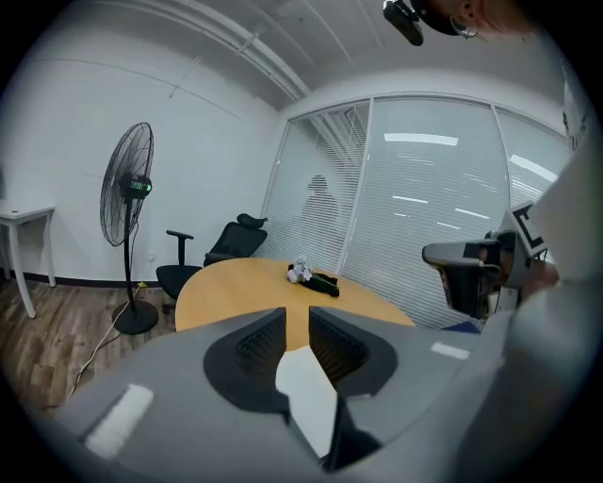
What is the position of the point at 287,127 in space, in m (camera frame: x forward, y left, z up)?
(1.611, 0.115, 1.469)

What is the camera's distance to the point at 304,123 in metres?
1.458

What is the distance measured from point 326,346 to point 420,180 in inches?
45.71

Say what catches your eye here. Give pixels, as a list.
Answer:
- white page (307, 391)

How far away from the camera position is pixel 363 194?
0.999 meters

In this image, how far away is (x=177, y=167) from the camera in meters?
1.048

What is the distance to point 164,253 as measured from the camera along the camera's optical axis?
113.4 centimetres

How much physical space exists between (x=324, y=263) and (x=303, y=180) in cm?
83.9

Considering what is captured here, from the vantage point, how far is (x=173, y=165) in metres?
1.016

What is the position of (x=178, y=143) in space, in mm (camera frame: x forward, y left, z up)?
(980, 1144, 914)

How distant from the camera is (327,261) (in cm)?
112.7

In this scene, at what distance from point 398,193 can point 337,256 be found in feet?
2.095

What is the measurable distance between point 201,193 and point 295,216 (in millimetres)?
1024

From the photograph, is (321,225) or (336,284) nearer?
(336,284)

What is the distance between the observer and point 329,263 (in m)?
1.116

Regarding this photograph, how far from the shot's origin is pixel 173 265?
0.951 meters

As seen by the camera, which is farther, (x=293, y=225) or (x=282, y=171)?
(x=282, y=171)

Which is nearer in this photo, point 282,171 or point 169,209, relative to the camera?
point 169,209
